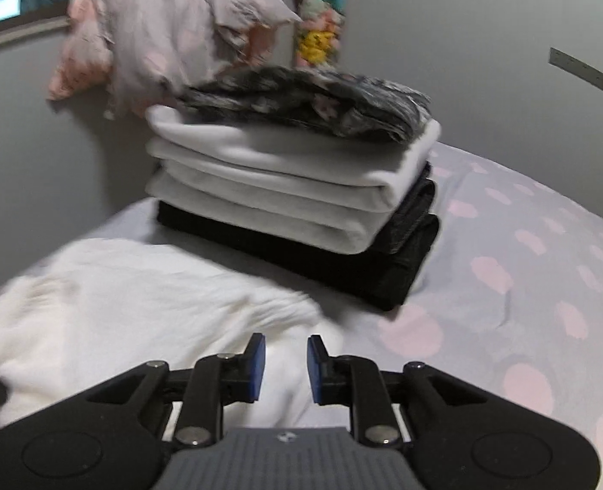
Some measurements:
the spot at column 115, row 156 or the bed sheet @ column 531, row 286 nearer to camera The bed sheet @ column 531, row 286.
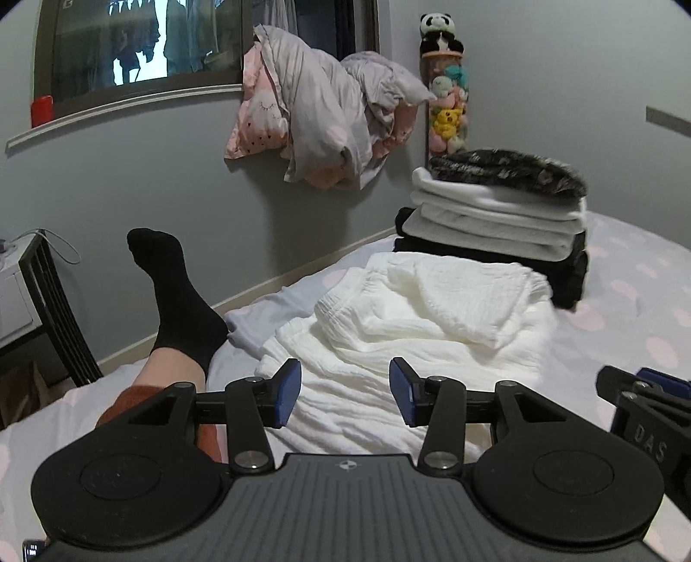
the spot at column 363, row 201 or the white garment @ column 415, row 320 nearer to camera The white garment @ column 415, row 320.
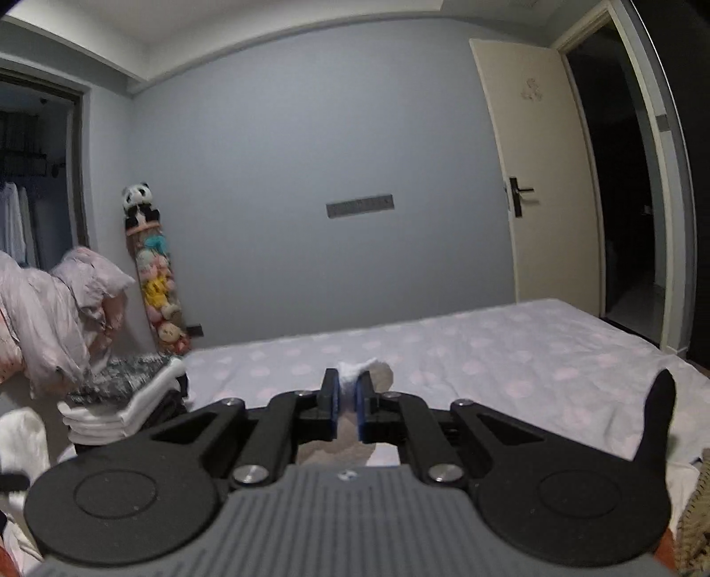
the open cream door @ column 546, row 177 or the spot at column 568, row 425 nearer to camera The spot at column 568, row 425.
